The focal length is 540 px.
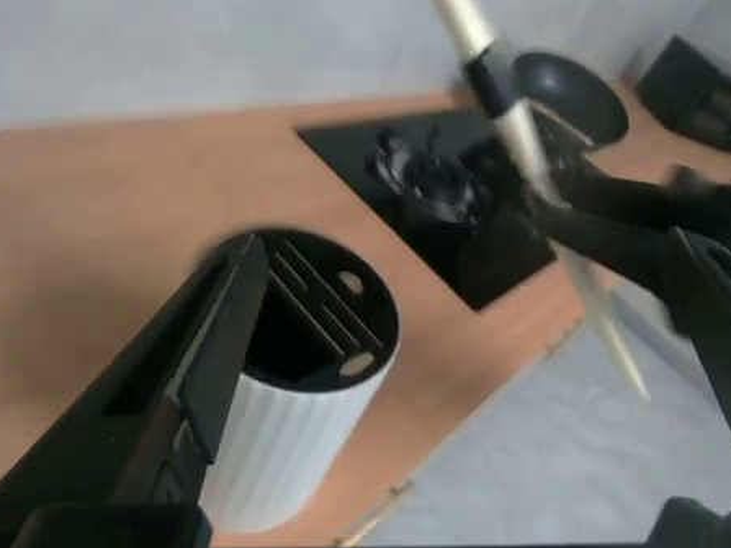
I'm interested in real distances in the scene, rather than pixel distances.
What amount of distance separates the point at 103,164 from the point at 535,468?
1359 mm

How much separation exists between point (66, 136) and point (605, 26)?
1211 millimetres

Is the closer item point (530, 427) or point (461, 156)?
point (461, 156)

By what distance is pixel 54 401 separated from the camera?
17.53 inches

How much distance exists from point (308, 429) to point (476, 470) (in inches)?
49.30

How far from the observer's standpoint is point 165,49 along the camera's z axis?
2.194 feet

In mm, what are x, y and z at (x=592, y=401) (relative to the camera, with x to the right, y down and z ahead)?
(733, 411, 1643)

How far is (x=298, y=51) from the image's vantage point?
0.776 m

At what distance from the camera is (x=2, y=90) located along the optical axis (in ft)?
1.997

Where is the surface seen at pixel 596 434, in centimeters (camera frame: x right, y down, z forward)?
(72.5, 50.5, 160.1)

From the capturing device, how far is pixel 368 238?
28.04 inches

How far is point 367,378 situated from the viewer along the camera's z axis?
319mm

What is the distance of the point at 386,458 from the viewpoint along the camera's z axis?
52.0cm

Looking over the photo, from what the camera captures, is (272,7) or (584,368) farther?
(584,368)

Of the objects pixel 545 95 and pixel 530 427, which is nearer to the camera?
pixel 545 95

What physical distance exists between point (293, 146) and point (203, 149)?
123mm

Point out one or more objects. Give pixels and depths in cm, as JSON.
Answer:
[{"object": "black hob panel", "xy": [445, 202], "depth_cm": 76.5}]

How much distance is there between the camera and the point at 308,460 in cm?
36.5
